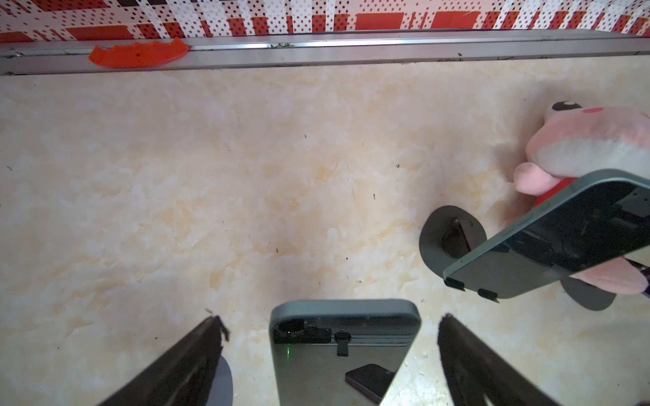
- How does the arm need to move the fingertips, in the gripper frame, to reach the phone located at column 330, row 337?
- right: 0.1 centimetres, down: 1.3 centimetres, forward: 0.7 centimetres
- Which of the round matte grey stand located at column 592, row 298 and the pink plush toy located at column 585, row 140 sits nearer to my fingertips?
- the pink plush toy
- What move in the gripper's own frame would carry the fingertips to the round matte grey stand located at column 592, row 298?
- right: 33.1 centimetres, down: 14.3 centimetres, forward: 13.8 centimetres
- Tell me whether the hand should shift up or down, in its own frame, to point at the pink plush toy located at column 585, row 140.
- up
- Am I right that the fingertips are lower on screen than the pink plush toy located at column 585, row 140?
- yes
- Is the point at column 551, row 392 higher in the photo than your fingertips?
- no
